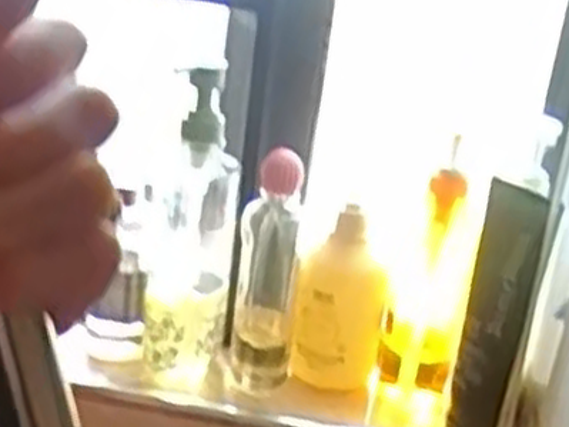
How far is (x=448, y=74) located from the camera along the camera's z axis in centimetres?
99.8

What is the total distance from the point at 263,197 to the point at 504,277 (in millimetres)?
198

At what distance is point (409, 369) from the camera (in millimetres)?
888

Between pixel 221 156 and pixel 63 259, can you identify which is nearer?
pixel 63 259

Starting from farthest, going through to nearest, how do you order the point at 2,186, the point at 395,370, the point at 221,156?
the point at 395,370
the point at 221,156
the point at 2,186

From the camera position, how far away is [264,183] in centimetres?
81.2

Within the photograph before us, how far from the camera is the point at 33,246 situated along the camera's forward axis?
25.5 cm

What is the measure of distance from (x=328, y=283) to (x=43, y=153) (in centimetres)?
59.9

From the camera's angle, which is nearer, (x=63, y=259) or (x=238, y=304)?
(x=63, y=259)

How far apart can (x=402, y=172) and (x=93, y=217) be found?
0.96 m

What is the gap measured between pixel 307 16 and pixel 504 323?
28.4 centimetres

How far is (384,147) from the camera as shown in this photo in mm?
1198

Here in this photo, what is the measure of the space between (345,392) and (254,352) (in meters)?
0.09

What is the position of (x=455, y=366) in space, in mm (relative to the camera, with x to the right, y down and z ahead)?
(145, 129, 860)

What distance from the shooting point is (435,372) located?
34.33 inches

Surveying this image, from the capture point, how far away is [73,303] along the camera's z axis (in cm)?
26.3

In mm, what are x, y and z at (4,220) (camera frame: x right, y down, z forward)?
(-69, 2, 252)

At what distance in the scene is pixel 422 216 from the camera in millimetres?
849

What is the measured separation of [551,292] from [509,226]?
91mm

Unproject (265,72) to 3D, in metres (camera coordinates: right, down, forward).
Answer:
(-0.015, -0.116, 0.848)

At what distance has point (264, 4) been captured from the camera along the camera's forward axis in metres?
0.83

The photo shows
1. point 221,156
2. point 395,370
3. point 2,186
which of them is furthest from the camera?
point 395,370

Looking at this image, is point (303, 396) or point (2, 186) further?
point (303, 396)
